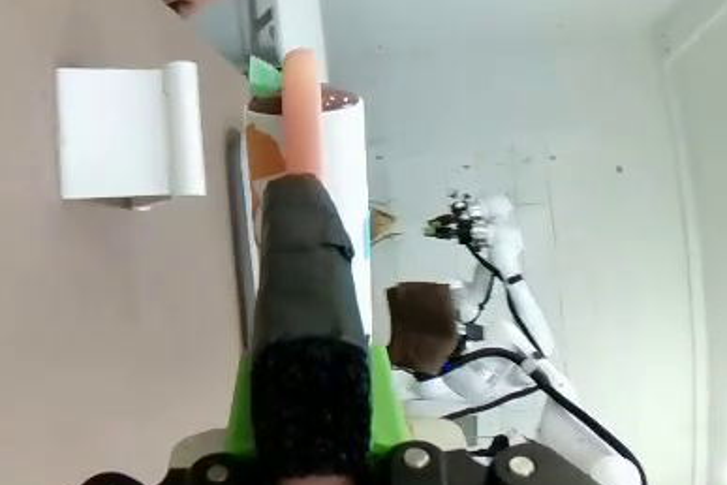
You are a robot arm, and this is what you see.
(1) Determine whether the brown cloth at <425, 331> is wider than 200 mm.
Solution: No.
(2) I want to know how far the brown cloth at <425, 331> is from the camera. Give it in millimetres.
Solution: 1127
